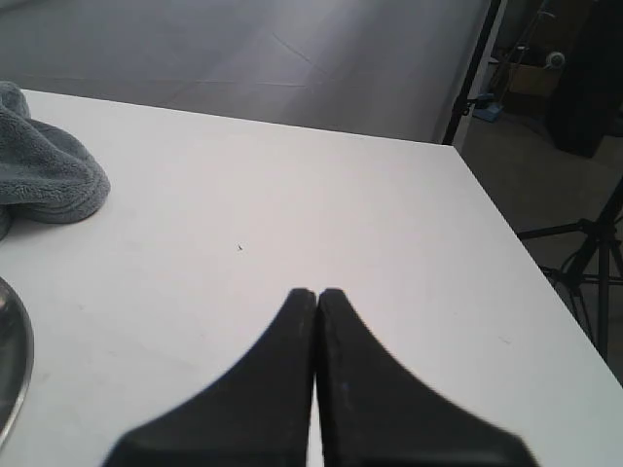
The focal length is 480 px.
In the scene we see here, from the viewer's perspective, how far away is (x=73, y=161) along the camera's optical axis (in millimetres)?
423

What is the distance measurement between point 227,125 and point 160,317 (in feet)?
1.171

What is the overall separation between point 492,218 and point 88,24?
90.8cm

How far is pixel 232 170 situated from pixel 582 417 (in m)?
0.397

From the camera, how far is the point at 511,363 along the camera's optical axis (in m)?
0.371

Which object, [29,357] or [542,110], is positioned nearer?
[29,357]

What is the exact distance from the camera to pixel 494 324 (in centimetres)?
40.4

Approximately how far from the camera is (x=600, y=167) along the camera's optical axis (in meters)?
2.735

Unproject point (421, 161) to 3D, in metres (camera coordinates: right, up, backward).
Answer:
(0.152, 0.071, -0.653)

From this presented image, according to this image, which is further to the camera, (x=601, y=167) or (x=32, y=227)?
(x=601, y=167)

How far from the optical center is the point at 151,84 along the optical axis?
109.8 centimetres

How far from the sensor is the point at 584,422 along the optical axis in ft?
1.102

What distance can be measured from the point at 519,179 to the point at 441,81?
4.904 feet

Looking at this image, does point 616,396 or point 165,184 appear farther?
point 165,184

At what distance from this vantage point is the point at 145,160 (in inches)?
21.02

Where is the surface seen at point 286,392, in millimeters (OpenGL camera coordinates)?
(-3, -26, -70)

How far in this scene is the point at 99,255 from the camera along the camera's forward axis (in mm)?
394

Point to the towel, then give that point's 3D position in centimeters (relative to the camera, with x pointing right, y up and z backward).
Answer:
(43, 174), at (-22.3, 3.3, -40.5)
